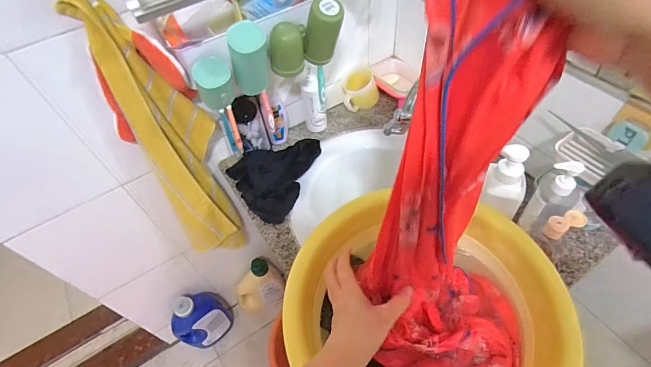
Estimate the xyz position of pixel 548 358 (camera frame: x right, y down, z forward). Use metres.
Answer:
(0.292, 0.229, 0.465)

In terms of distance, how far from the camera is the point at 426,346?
504 millimetres

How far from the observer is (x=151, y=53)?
59.2cm

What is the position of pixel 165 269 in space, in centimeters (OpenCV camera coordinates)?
(-49.7, 26.8, 110.5)

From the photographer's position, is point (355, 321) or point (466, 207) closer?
point (466, 207)

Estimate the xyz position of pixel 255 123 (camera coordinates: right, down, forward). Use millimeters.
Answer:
(-172, -147, 869)

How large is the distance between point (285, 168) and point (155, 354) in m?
1.06

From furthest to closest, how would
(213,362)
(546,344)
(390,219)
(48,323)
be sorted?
(48,323) > (213,362) > (546,344) > (390,219)

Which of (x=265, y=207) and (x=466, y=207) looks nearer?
(x=466, y=207)

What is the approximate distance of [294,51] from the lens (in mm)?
659

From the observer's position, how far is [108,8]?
1.849 feet

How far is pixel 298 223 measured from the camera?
2.608 ft

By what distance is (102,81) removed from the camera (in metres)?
0.62

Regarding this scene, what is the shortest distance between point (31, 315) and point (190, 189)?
1.22 metres

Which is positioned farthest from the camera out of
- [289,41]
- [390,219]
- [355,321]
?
[289,41]

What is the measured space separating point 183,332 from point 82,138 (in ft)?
2.63

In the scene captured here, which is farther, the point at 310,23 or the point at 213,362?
the point at 213,362

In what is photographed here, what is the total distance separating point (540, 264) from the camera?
0.51 m

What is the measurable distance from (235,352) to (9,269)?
3.617ft

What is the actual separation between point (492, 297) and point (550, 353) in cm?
11.9

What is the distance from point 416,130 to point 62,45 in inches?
23.89

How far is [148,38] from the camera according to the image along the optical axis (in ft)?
1.89

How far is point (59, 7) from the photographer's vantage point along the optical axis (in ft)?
1.75
